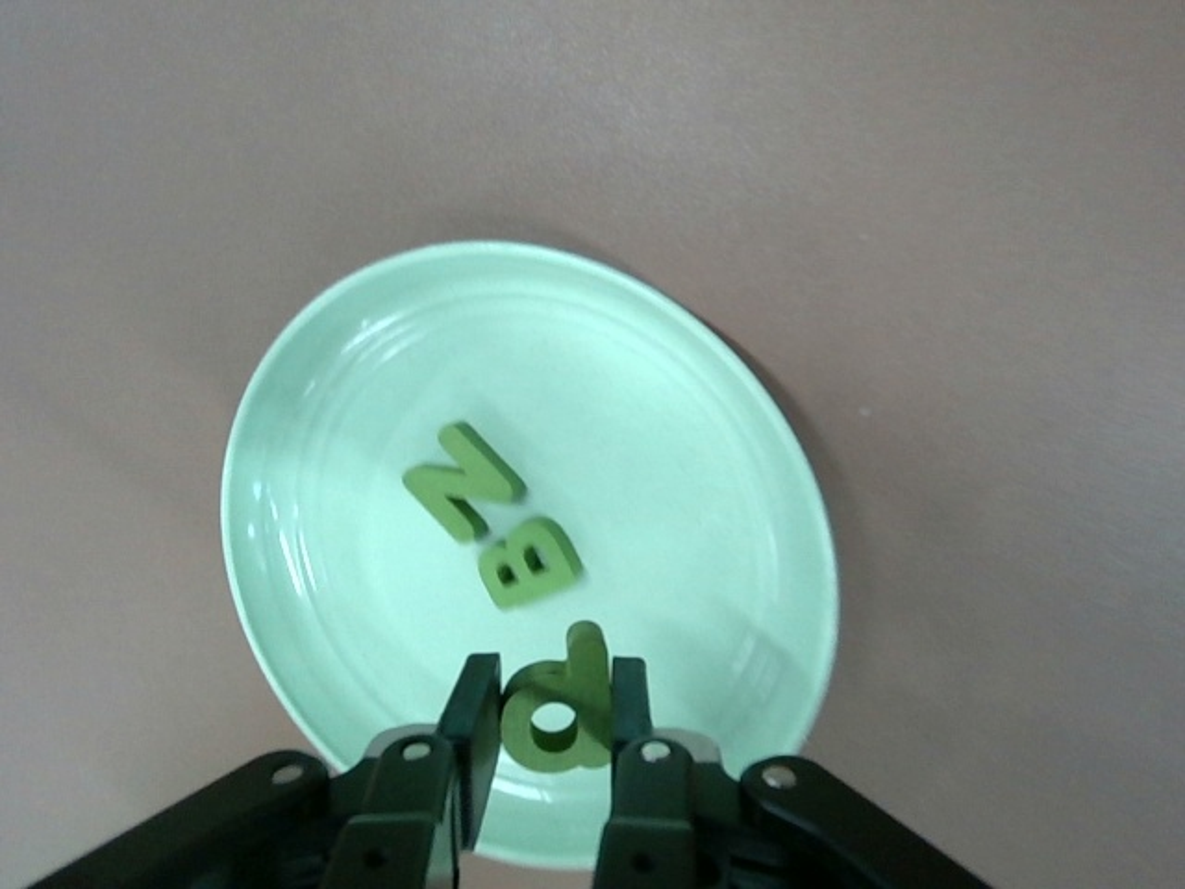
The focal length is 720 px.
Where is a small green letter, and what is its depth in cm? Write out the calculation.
Pixel: (532, 563)
Edge pixels: (485, 584), (569, 542)
Size in pixels = √((569 − 485)² + (584 − 542)²) = 94 px
True size ≈ 3.0 cm
Depth = focal length × true size / size in pixels = 720 × 3.0 / 94 = 23.0 cm
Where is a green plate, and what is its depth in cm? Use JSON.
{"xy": [643, 439], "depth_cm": 21.7}
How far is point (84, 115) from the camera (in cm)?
25.2
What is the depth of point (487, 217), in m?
0.221
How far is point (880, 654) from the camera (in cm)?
21.9
